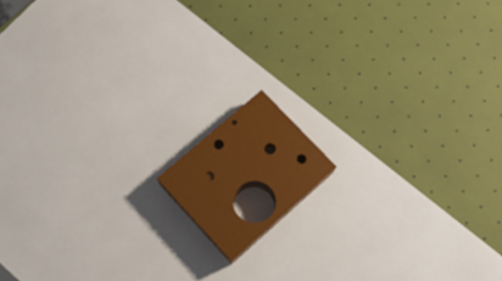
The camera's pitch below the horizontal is 71°.
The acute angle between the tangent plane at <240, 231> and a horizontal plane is 0°.
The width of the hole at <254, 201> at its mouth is 4.2 centimeters.
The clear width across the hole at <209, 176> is 1.0 centimeters.
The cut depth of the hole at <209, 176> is 0.3 centimeters.
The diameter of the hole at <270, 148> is 1.2 centimeters.
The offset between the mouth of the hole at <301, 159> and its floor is 1.7 centimeters.
